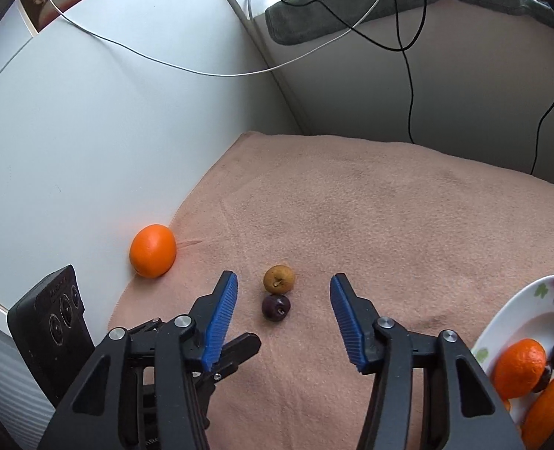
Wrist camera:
1. The spot at pixel x=364, y=134 — depth in cm? Tell me briefly.
Looks like 40.0 cm.
2. what depth is the spot at pixel x=128, y=335 at
In cm, please. Tell me briefly.
Close to 6.8 cm.
3. Checking: how far is the spot at pixel x=160, y=333 from my camera right now in cm? Tell me briefly.
I'd estimate 6.7 cm.
4. Distance of the spot at pixel x=260, y=331 from the lens in cm? Tell me briefly.
Its depth is about 18.7 cm.
